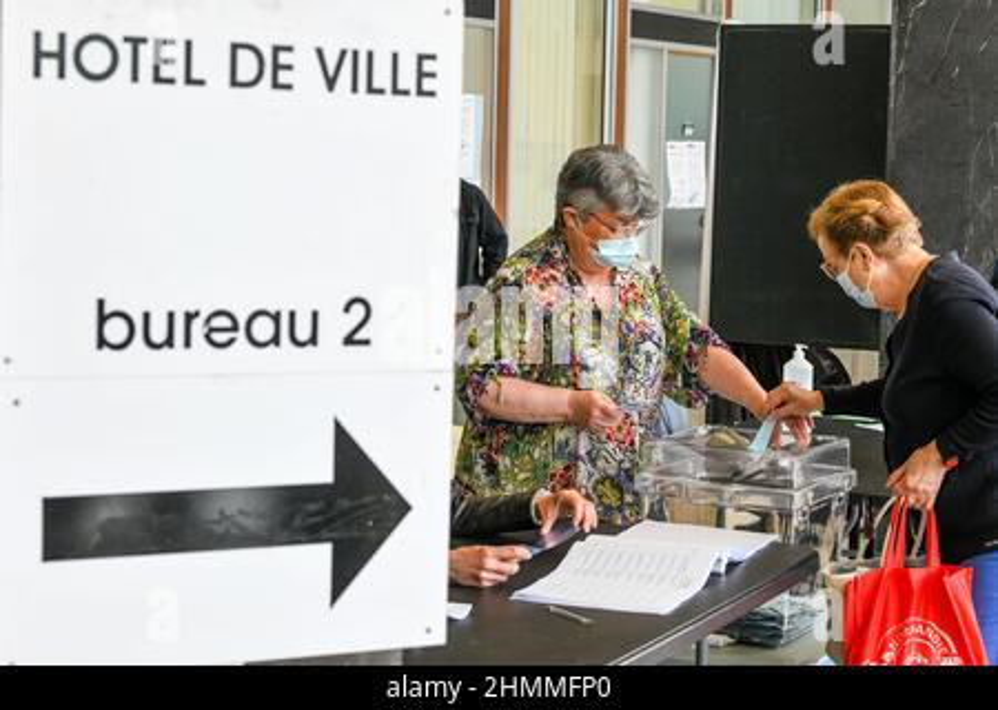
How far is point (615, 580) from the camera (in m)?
2.77
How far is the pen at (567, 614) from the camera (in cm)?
254.8
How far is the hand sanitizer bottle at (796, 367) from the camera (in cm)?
432.0
